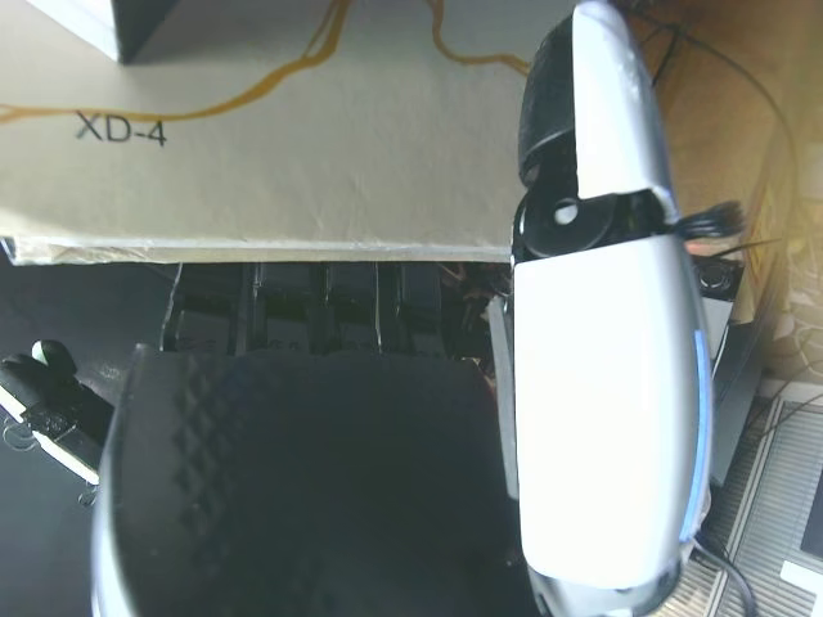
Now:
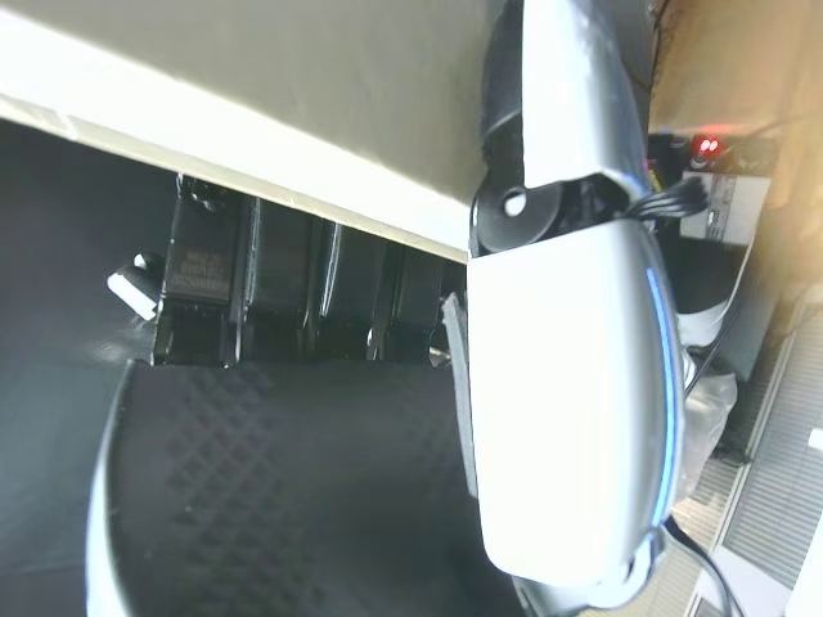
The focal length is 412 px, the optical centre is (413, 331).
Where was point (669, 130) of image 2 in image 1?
hidden
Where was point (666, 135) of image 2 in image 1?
hidden
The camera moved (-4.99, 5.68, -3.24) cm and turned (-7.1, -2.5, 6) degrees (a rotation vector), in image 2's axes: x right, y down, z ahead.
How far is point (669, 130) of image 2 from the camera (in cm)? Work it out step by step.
Match in image 1: hidden, so can't triangulate
Estimated depth ≈ 56.2 cm
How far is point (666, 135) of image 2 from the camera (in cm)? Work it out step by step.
Match in image 1: hidden, so can't triangulate
Estimated depth ≈ 56.6 cm
